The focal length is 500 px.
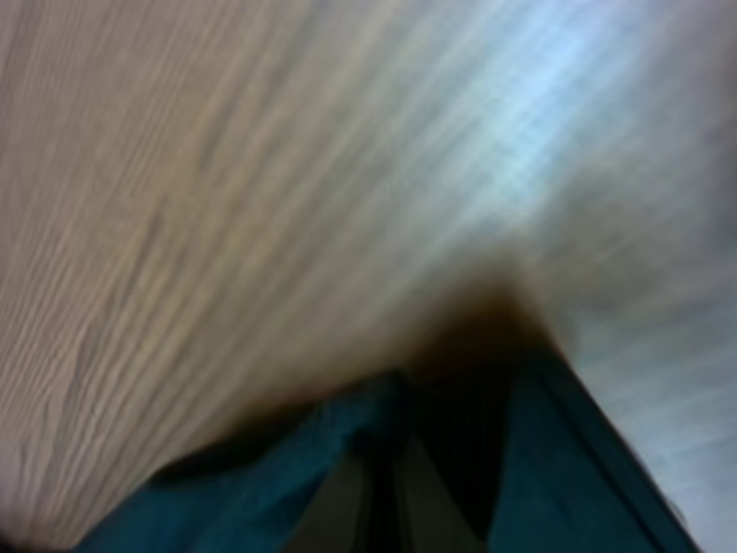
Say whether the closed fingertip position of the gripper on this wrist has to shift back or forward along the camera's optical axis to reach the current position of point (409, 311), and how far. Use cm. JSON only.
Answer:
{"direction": "forward", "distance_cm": 5.9}

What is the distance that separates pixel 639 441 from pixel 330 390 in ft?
0.333

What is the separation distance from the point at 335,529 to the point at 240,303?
140 mm

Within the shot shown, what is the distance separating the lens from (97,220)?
21.4 cm

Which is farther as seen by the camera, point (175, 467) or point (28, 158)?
point (175, 467)

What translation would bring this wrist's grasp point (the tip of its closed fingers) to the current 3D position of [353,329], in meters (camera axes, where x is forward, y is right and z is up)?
(0.073, -0.007, 0.017)

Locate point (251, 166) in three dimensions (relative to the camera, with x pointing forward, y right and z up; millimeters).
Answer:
(163, -38, 36)

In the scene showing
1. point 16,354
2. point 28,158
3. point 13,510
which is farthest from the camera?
point 13,510

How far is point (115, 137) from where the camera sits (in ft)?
0.621

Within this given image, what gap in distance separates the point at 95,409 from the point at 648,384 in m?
0.276

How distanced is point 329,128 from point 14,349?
0.269 metres

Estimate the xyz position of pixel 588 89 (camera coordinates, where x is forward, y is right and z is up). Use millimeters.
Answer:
(109, 49, 42)

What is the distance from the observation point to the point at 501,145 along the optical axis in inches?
4.83

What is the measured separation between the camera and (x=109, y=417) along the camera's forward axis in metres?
0.277

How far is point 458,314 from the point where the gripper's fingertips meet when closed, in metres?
0.061

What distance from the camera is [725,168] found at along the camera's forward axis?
10.2cm

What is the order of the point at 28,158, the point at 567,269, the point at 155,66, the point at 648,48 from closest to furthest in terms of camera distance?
the point at 648,48, the point at 567,269, the point at 155,66, the point at 28,158

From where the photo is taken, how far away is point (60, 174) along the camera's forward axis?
0.215 meters

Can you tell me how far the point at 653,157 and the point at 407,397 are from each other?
10.0 centimetres

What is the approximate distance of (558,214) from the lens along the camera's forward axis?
0.122 m

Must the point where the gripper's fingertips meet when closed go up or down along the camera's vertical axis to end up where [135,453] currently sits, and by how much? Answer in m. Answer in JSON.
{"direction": "down", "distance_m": 0.064}

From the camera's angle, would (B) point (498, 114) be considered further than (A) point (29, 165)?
No

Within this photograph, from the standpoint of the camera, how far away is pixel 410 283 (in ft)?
0.493

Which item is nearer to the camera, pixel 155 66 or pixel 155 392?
pixel 155 66

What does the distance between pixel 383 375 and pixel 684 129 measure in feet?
0.366

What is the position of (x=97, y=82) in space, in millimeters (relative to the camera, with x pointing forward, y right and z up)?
(183, -99, 71)

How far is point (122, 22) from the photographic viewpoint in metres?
0.167
